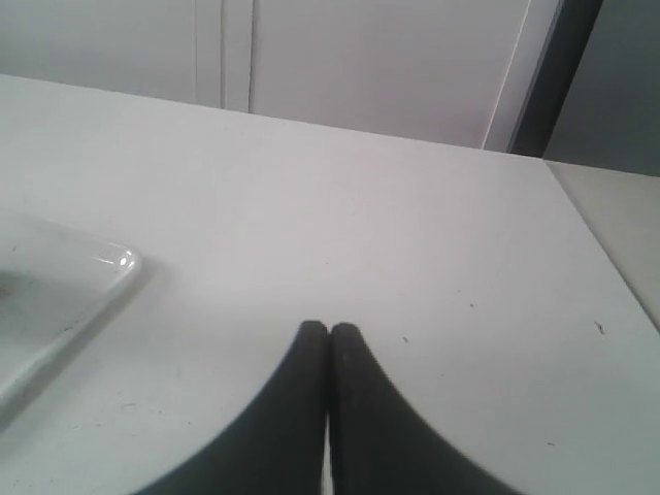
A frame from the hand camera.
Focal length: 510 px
Checking point (434, 277) against point (209, 177), the farther from the camera turns out to be point (209, 177).
The scene depth at point (417, 274) is 17.8 inches.
In camera coordinates, point (78, 295) has a depth of 14.7 inches.
From the viewpoint of this photo, point (624, 225) is 23.5 inches away.
The estimated depth of point (81, 373) from the camera is 12.6 inches.
The camera sees point (251, 20) at a depth of 39.8 inches.
